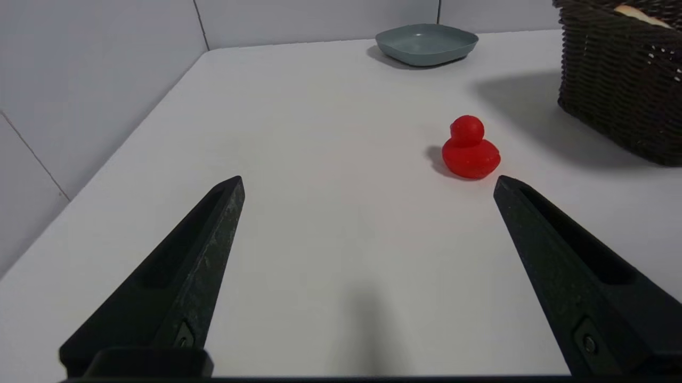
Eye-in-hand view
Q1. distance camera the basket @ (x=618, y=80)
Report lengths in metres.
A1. Approximately 0.288 metres.

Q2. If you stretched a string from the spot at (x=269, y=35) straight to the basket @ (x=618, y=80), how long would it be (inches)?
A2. About 20.2 inches apart.

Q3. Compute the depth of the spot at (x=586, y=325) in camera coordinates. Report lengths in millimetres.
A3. I'd say 75 millimetres.

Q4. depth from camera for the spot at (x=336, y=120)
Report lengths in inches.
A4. It's roughly 15.1 inches from the lens.

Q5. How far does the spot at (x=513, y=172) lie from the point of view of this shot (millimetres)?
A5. The camera is 305 millimetres from the spot at (x=513, y=172).

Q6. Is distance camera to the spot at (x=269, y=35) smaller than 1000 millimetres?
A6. yes

